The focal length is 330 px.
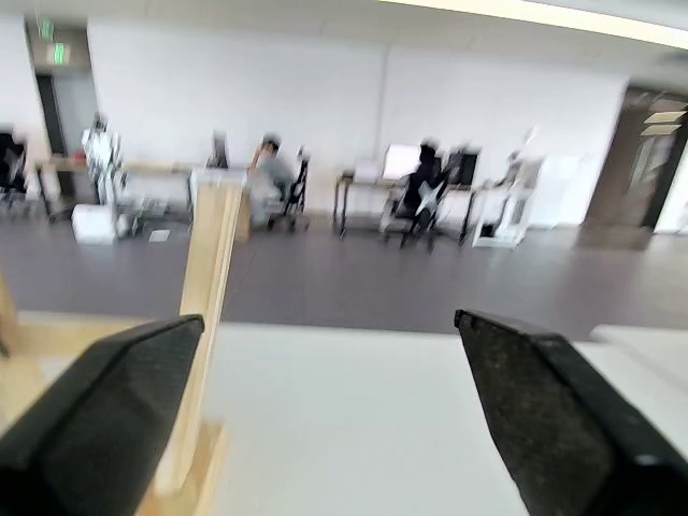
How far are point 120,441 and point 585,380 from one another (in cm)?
8.7

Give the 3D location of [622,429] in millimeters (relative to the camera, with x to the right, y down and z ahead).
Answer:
(44, 22, 50)

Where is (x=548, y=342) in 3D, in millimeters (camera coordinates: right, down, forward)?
(43, 11, 67)

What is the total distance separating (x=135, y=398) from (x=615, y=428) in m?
0.086

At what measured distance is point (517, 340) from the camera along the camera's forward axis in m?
0.072

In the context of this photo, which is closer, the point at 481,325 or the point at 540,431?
the point at 540,431

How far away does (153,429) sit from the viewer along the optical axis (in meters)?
0.074

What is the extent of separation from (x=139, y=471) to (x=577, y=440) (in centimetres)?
8.5

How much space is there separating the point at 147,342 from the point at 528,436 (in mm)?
83

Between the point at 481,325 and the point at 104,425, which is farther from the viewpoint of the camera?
the point at 481,325

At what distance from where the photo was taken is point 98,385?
5.7 cm

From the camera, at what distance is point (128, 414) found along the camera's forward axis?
6.4 cm

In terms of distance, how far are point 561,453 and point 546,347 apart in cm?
1.9

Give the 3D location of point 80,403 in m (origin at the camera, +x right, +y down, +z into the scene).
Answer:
(-0.042, 0.019, 0.053)

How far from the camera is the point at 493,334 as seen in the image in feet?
0.267

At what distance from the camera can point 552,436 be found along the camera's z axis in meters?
0.061

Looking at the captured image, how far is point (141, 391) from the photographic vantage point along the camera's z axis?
2.72 inches

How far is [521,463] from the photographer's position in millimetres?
69

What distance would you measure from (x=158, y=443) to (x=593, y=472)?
8.7 cm

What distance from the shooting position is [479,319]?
0.089 meters
